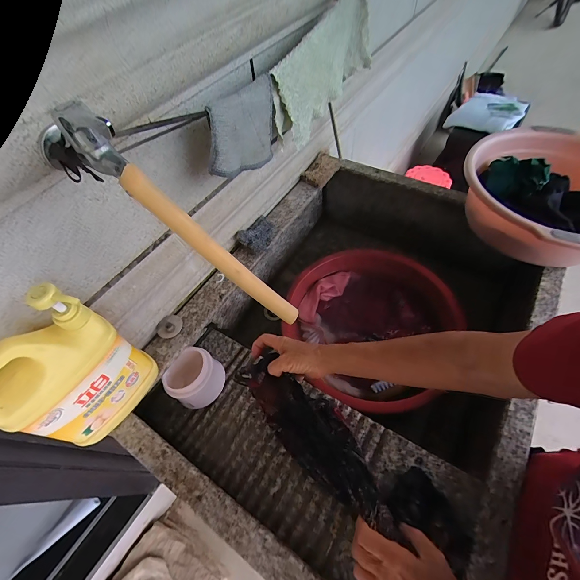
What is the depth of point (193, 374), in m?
0.512
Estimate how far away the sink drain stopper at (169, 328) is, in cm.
54.3
